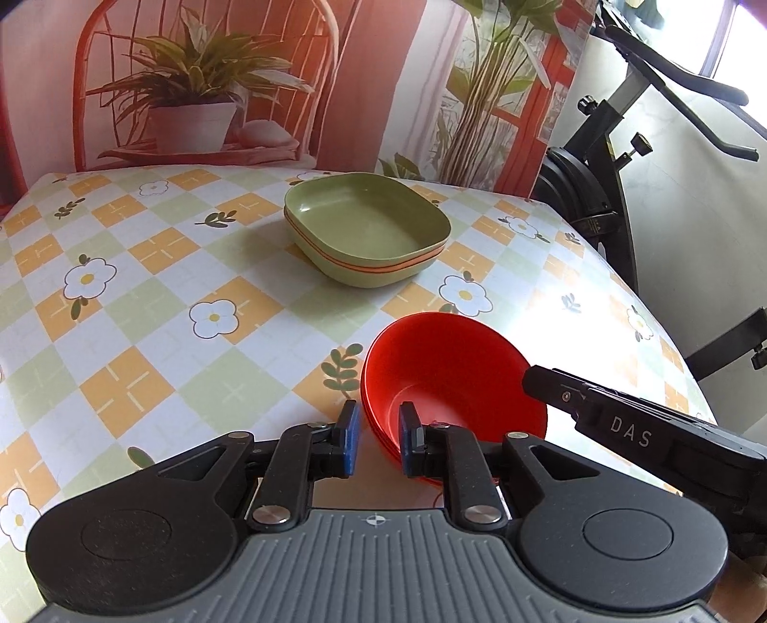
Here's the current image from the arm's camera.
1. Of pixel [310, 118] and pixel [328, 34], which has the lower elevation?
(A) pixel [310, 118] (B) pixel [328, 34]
A
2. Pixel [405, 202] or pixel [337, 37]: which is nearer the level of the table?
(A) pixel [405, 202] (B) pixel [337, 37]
A
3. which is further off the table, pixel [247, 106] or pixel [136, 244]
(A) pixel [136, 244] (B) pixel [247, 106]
B
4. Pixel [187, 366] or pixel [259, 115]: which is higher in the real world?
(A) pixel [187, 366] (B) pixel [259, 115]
B
